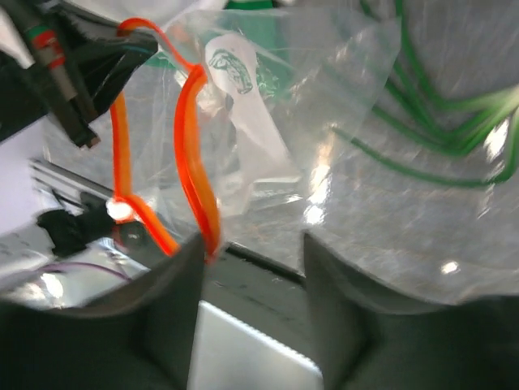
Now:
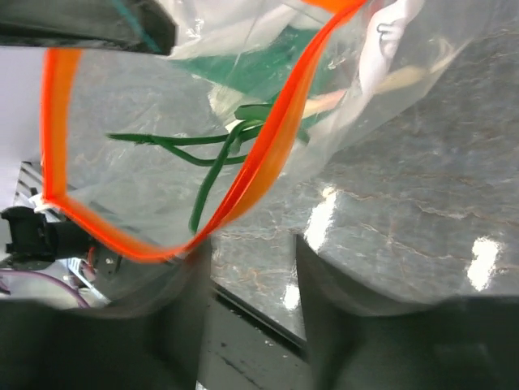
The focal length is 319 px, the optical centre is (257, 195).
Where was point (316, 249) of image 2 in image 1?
[300, 201]
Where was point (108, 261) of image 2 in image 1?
[134, 236]
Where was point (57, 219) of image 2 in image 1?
[81, 210]
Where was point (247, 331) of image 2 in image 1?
[259, 273]
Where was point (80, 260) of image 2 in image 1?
[112, 238]
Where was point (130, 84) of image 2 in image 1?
hidden
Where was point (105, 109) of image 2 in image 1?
hidden
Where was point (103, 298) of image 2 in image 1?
[141, 266]
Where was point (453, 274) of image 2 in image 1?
[413, 206]
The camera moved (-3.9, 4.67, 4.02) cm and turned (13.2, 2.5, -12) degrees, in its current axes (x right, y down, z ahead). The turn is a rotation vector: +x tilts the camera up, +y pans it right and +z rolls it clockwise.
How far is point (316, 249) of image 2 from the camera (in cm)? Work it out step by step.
Match in image 1: (300, 201)
Lens distortion: small
Without the rotation = (300, 201) rotated by (-13.2, -2.5, 12) degrees = (277, 283)
Disparity in x = 277 - 316 = -39 px
Pixels from centre = 277 - 257 = 20 px
Depth = (focal length · move right - pixels from centre · move ahead) / disparity = (319 · (-3.9) - 20 · 4.02) / (-39) = (-1244.1 - 80.4) / (-39) = -1324.5 / (-39) = 34.0 cm
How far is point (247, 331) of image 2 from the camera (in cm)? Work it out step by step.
Match in image 1: (259, 273)
Lens distortion: small
Without the rotation = (259, 273) rotated by (-13.2, -2.5, 12) degrees = (219, 354)
Disparity in x = 219 - 247 = -28 px
Pixels from centre = 219 - 257 = -38 px
Depth = (focal length · move right - pixels from centre · move ahead) / disparity = (319 · (-3.9) - (-38) · 4.02) / (-28) = (-1244.1 - (-152.76)) / (-28) = -1091.34 / (-28) = 39.0 cm
